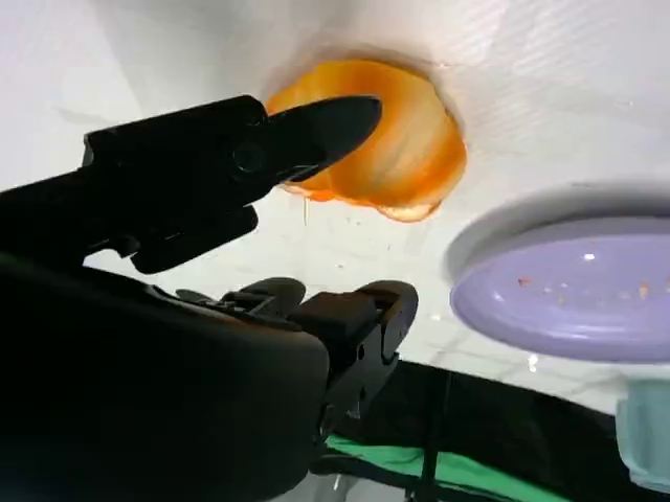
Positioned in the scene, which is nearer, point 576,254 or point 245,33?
point 245,33

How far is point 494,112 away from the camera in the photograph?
7.48 inches

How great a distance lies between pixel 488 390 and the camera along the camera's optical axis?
0.787 m

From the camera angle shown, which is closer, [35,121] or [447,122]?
[447,122]

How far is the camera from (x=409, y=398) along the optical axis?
2.556 ft

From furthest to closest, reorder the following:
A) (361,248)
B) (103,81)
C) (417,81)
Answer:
(361,248), (103,81), (417,81)

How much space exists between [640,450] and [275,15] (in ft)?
1.609

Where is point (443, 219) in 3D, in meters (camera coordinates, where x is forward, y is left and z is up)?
(0.265, -0.070, 0.023)

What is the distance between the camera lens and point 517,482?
0.744 meters

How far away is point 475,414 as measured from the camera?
0.771 meters

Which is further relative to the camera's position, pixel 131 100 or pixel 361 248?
pixel 361 248

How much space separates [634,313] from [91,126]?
398 millimetres

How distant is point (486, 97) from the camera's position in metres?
0.185

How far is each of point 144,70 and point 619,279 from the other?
0.314 meters

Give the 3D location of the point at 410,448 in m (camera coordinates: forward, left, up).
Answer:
(0.754, -0.140, -0.358)

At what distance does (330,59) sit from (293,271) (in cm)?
22.2

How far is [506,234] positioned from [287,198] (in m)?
0.147

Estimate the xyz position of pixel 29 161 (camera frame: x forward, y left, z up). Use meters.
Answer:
(0.324, 0.244, 0.075)

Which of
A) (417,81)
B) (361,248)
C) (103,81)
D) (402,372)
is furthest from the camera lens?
(402,372)

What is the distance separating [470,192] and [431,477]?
0.710 meters

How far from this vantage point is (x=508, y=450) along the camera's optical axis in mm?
758

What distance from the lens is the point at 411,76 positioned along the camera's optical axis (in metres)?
0.180

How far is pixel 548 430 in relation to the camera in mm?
778
